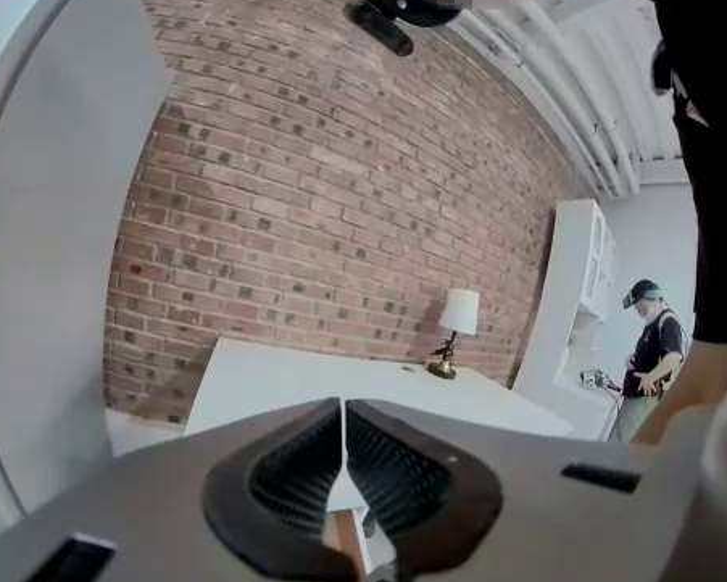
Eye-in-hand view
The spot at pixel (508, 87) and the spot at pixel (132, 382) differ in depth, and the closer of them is the spot at pixel (132, 382).
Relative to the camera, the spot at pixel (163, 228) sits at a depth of 59.4 centimetres.
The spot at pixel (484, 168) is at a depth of 112.4 centimetres.
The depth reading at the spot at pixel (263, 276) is 76.1 centimetres.
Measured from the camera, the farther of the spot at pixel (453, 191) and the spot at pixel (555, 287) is the spot at pixel (555, 287).
